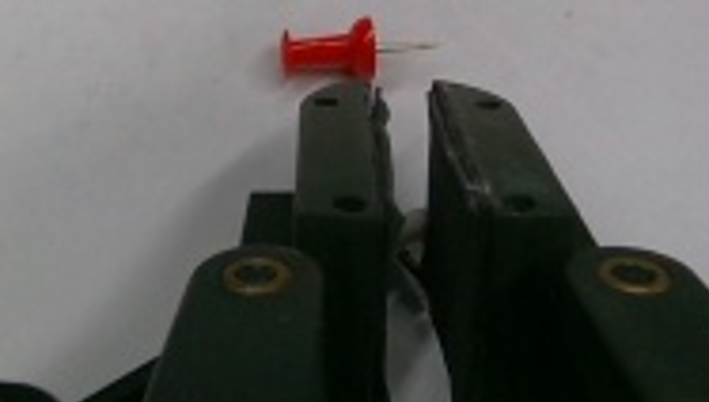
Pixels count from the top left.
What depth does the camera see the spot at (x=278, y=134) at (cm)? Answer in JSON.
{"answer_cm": 11.8}

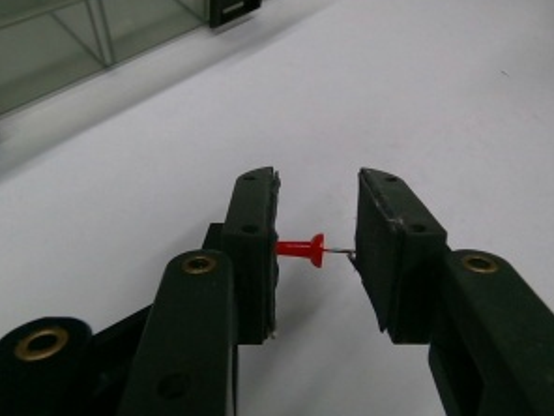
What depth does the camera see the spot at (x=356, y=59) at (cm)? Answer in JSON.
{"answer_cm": 18.3}

